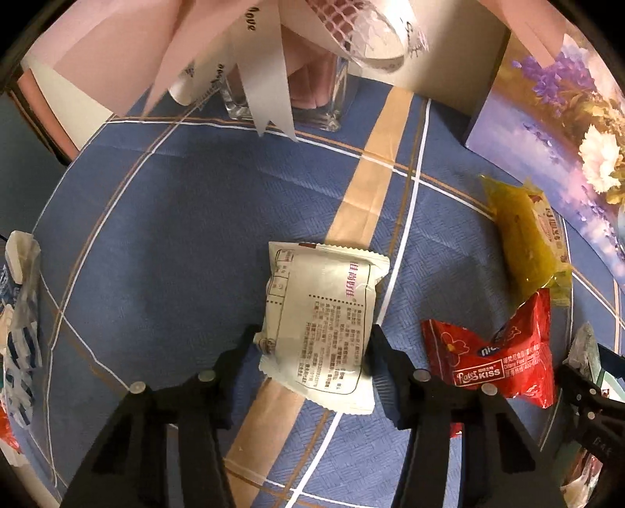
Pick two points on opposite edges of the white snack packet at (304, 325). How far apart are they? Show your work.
Physical size ≈ 4.9 cm
Endpoints: (264, 321), (370, 332)
Size in the image = √((370 - 264)² + (332 - 321)²) = 107 px
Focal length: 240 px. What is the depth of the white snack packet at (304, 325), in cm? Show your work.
Depth = focal length × physical size / size in the image = 240 × 4.9 / 107 = 11.0 cm
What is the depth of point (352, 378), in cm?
10.0
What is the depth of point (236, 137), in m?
0.178
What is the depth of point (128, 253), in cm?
14.2
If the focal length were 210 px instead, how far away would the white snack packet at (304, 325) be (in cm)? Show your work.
Depth = focal length × physical size / size in the image = 210 × 4.9 / 107 = 9.6 cm
